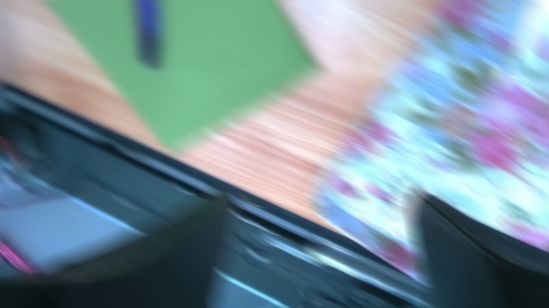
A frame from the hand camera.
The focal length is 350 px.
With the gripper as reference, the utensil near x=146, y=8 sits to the left.
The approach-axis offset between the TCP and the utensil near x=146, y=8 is 17.9 centimeters.
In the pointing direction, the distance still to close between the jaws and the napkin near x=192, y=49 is 15.9 centimeters.
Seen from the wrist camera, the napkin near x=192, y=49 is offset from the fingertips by 10.4 centimeters left.
